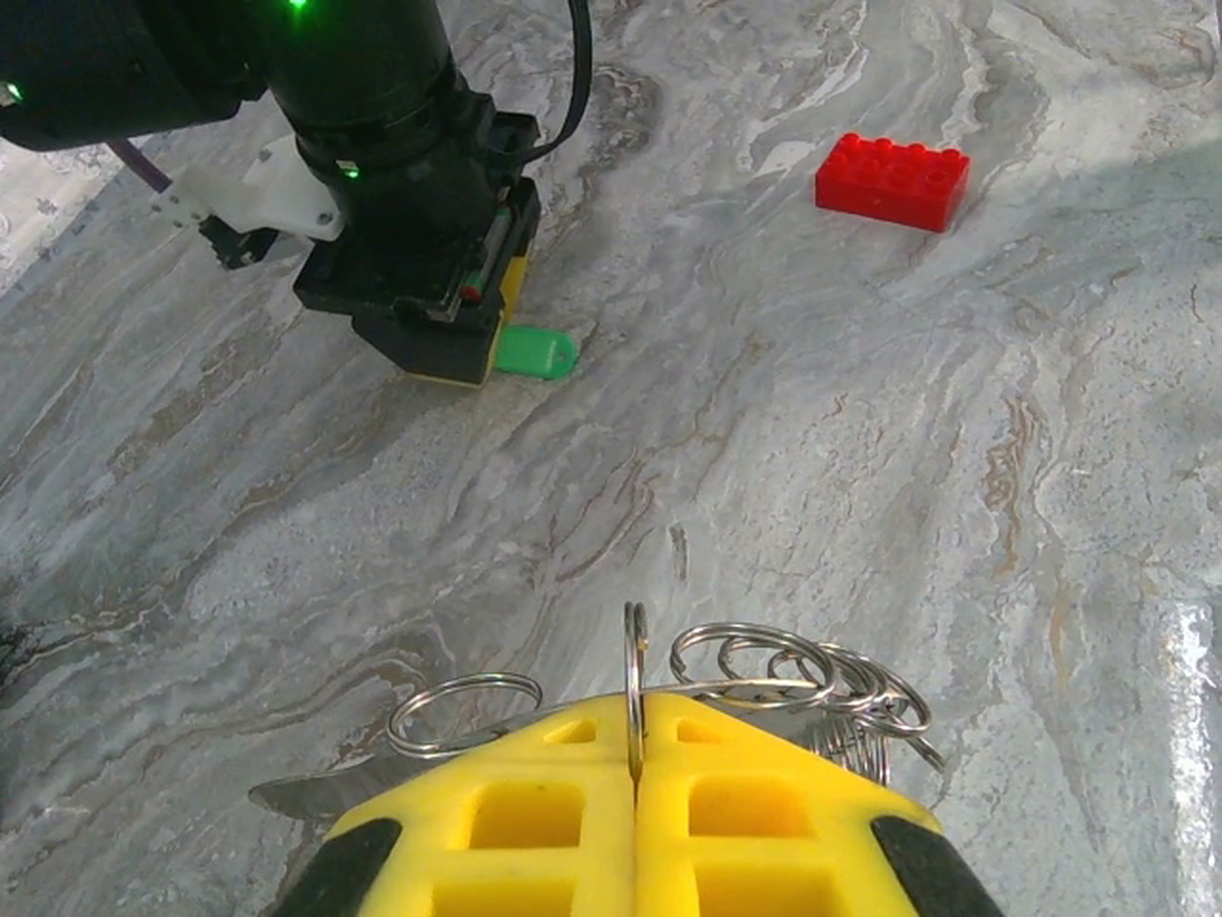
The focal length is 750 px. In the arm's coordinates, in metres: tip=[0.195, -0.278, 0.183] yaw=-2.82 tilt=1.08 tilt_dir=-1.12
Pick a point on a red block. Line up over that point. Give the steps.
Red block: pixel (881, 180)
Where the gripper would land: (765, 888)
Offset right in the picture ≈ 0.088 m
Offset up in the picture ≈ 0.285 m
Picture right, in the arm's axes = (cos(yaw), sin(yaw)) = (cos(-2.82), sin(-2.82)) = (-0.949, -0.316)
Picture up, in the arm's axes = (-sin(yaw), cos(yaw)) = (0.316, -0.949)
Move = offset right × picture right + offset up × picture up = 0.088 × (-0.949, -0.316) + 0.285 × (0.316, -0.949) = (0.007, -0.298) m
New position = tip + move = (0.195, -0.278) + (0.007, -0.298) = (0.202, -0.576) m
Distance to move = √(0.007² + (-0.298)²) = 0.298 m
Already lined up (within 0.02 m)? 0.298 ≥ 0.02, so no
